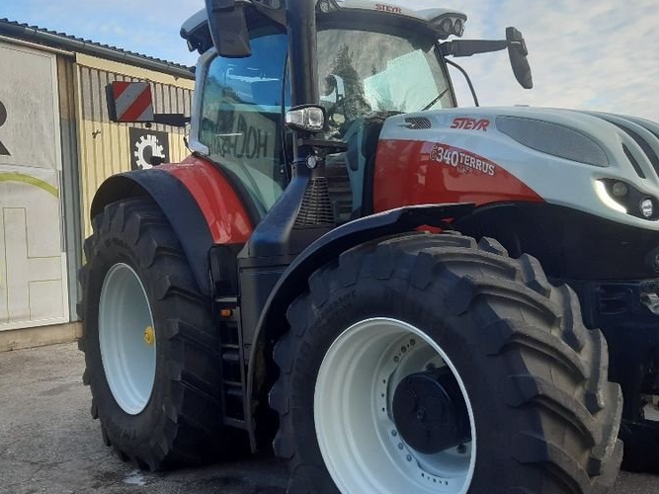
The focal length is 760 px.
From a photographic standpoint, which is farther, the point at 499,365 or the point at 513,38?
the point at 513,38

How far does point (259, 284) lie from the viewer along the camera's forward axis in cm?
363

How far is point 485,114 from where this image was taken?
3.27m

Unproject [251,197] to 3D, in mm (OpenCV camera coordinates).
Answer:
(-423, -273, 4230)

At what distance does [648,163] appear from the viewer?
3.01 m

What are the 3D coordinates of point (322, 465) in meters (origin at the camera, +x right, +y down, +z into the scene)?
(-0.02, 0.84, 2.93)

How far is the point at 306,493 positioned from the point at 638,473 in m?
1.89

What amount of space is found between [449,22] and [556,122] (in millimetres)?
1647

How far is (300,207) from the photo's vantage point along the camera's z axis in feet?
12.2

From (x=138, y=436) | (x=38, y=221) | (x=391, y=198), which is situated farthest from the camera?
(x=38, y=221)

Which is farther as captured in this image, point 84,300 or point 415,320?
point 84,300

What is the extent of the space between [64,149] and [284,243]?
7021 mm

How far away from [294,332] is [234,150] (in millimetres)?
1768

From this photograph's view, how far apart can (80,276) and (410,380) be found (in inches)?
112

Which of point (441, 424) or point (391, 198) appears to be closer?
point (441, 424)

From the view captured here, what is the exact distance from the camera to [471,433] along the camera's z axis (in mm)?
2622

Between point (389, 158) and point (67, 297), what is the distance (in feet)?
23.4

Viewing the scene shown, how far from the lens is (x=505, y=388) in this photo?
2340mm

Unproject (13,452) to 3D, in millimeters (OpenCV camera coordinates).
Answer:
(-1970, 1283, 4925)

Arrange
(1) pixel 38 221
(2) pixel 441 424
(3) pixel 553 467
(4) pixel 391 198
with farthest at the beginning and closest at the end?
(1) pixel 38 221
(4) pixel 391 198
(2) pixel 441 424
(3) pixel 553 467

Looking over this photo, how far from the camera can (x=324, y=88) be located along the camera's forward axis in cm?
400

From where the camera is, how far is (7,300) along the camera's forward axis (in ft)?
29.7

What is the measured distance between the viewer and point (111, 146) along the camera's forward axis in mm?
10445
